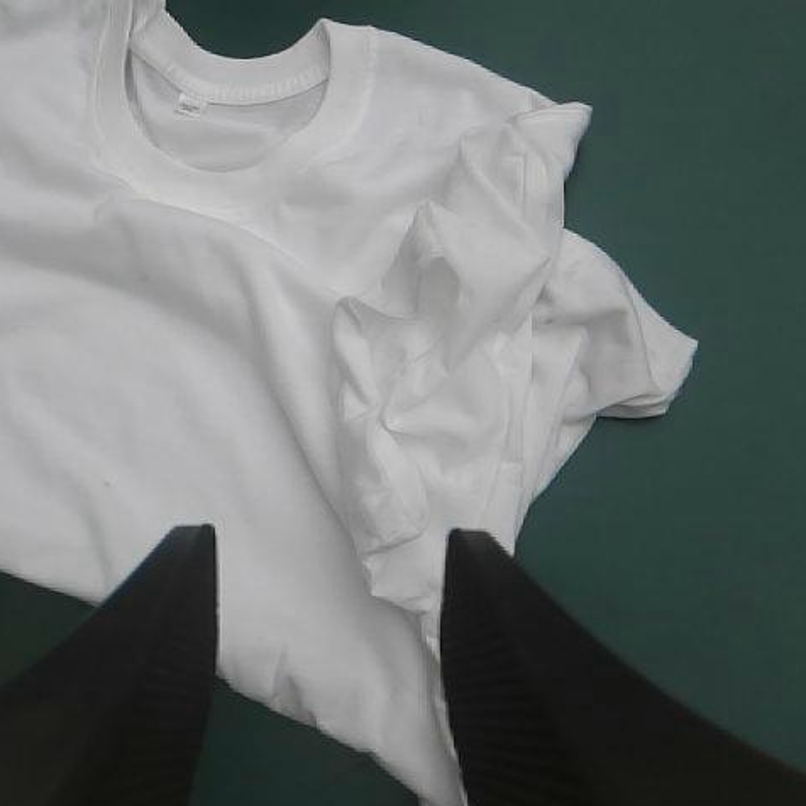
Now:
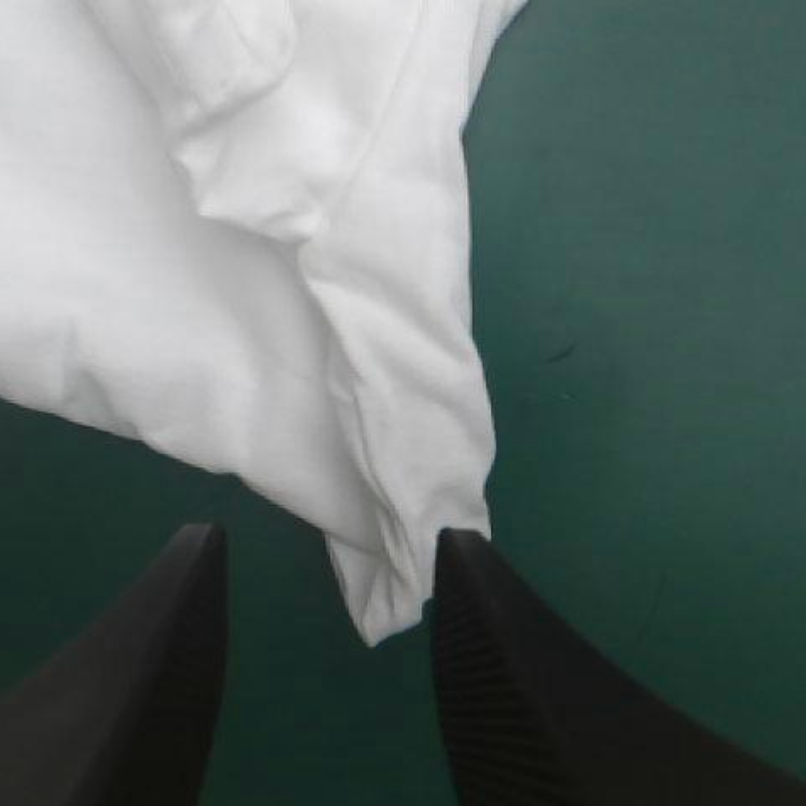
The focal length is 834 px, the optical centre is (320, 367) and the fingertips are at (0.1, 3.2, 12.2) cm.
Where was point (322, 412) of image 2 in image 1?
[428, 717]
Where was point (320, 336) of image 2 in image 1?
[430, 669]
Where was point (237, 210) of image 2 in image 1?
[391, 594]
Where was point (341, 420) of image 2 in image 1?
[439, 722]
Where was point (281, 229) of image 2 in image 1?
[413, 606]
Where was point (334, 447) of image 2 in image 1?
[434, 741]
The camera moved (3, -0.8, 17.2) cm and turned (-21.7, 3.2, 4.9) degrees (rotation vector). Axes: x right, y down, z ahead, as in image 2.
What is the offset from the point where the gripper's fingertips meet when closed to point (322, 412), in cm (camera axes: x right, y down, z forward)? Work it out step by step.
In image 1: (428, 717)
Lens distortion: small
Without the rotation = (428, 717) rotated by (21.7, -3.2, -4.9) degrees = (388, 374)
Disparity in x = 388 - 322 = 66 px
Pixels from centre = 388 - 320 = 68 px
Depth = (focal length × move right - pixels from centre × move ahead) / disparity = (834 × 3 - 68 × 17.2) / 66 = (2502 - 1169.6) / 66 = 1332.4 / 66 = 20.2 cm
Right of the camera = (x - centre x) × depth / focal length = (322 - 320) × 20.2 / 834 = 0.0 cm
Down from the camera = (y - centre y) × depth / focal length = (412 - 367) × 20.2 / 834 = 1.1 cm
From the fingertips = (right, down, depth) - fingertips = (0.0, 1.1, 20.2) - (0.1, 3.2, 12.2) = (-0.1, -2.1, 8.0) cm
Would the fingertips close on that exact spot? no
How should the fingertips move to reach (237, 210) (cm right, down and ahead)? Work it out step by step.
In image 1: (391, 594)
Lens distortion: small
Without the rotation = (391, 594) rotated by (21.7, -3.2, -4.9) degrees = (348, 268)
Disparity in x = 348 - 237 = 111 px
Pixels from centre = 348 - 320 = 28 px
Depth = (focal length × move right - pixels from centre × move ahead) / disparity = (834 × 3 - 28 × 17.2) / 111 = (2502 - 481.6) / 111 = 2020.4 / 111 = 18.2 cm
Right of the camera = (x - centre x) × depth / focal length = (237 - 320) × 18.2 / 834 = -1.8 cm
Down from the camera = (y - centre y) × depth / focal length = (210 - 367) × 18.2 / 834 = -3.4 cm
From the fingertips = (right, down, depth) - fingertips = (-1.8, -3.4, 18.2) - (0.1, 3.2, 12.2) = (-1.9, -6.6, 6.0) cm
Would the fingertips close on that exact spot? no
